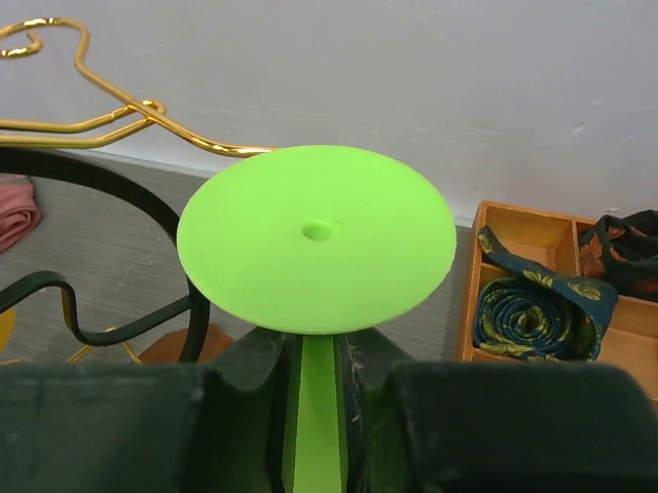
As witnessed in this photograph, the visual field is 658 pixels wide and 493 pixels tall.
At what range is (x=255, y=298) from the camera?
0.303 feet

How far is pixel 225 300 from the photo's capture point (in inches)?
3.61

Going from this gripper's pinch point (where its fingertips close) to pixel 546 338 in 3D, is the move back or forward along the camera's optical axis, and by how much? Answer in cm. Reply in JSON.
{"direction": "forward", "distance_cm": 16.4}

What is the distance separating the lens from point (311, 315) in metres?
0.091

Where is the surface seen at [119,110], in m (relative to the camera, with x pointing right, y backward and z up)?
(-0.087, -0.171, 0.060)

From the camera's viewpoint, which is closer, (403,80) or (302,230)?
(302,230)

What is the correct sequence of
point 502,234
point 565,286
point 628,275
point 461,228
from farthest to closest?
point 461,228 → point 502,234 → point 628,275 → point 565,286

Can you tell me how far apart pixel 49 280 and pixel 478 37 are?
0.352 m

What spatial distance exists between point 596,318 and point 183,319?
0.343 metres

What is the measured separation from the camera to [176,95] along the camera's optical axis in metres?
0.478

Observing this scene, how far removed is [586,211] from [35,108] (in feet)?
2.387

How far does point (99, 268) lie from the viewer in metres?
0.437

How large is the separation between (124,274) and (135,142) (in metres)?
0.228

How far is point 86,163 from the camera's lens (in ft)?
0.524

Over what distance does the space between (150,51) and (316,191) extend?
432mm

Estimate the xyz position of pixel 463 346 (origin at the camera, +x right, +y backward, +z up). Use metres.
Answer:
(0.109, -0.313, -0.074)

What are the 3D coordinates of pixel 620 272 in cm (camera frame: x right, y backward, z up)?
(23.4, -31.4, -1.7)

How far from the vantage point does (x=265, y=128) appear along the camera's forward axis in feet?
1.555

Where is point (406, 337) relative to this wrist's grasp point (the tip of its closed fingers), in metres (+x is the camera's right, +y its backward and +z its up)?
(0.078, -0.218, -0.061)

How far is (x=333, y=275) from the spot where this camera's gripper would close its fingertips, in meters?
0.053

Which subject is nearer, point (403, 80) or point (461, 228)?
point (403, 80)

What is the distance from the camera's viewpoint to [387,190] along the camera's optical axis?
11.7 cm

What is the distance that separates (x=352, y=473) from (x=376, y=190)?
0.074 meters

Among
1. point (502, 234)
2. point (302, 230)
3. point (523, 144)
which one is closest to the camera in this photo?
point (302, 230)

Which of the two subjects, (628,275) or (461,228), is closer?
(628,275)

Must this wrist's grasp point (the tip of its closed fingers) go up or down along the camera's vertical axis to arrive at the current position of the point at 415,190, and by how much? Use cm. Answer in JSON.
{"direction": "up", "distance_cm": 3.5}

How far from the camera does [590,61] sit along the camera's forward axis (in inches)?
12.61
